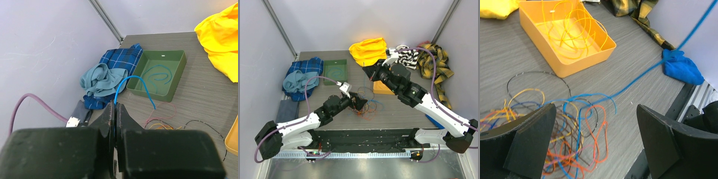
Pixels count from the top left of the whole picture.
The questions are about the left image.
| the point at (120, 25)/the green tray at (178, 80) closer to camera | the green tray at (178, 80) |
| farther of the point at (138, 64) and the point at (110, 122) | the point at (138, 64) |
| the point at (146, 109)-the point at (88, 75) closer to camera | the point at (146, 109) |
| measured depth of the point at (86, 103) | 702 mm |
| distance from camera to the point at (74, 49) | 752 mm |
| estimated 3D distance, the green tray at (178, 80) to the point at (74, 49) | 529 mm |
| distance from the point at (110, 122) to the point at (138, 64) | 578 mm |
